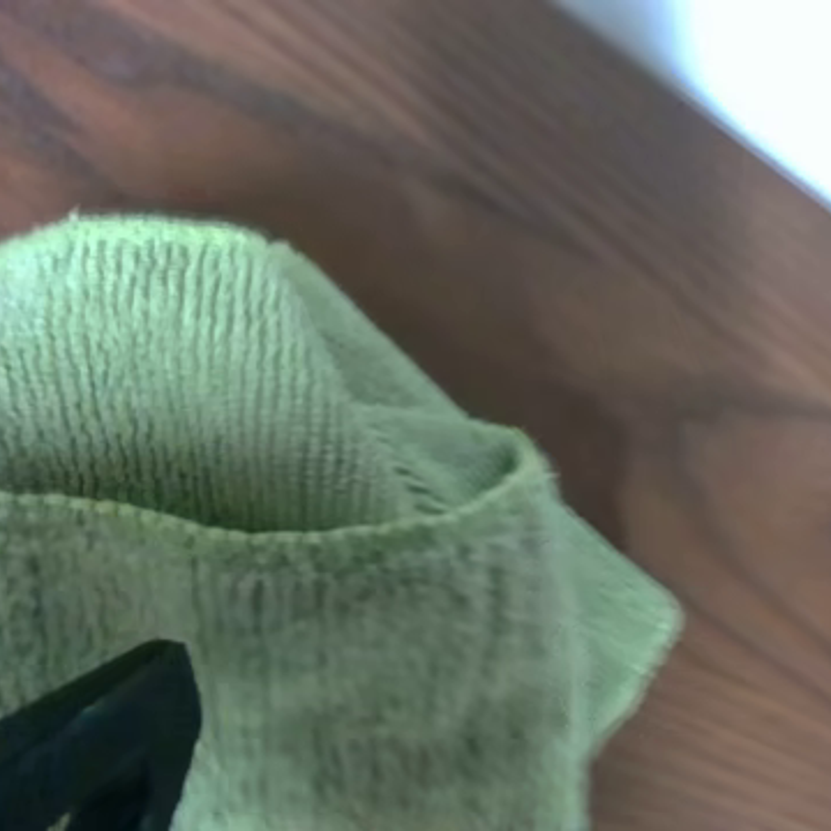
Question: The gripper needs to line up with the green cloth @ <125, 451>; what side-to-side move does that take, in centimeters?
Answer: left by 5.3 centimeters

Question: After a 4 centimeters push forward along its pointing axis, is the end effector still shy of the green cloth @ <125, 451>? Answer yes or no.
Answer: no

